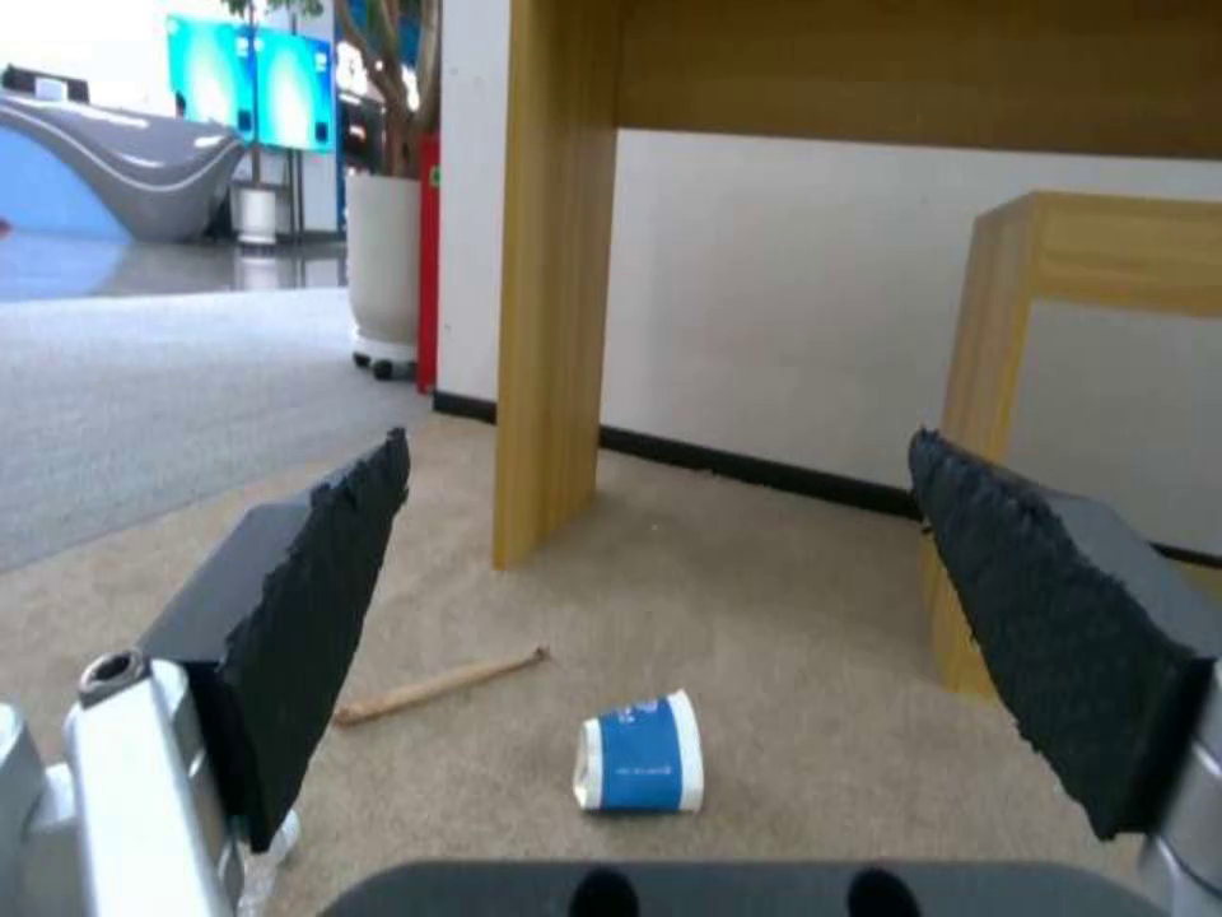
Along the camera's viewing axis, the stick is 0.713 metres out.
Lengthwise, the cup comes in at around 0.122 metres.
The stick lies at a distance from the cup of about 0.256 metres.
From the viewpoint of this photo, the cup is 0.592 metres away.
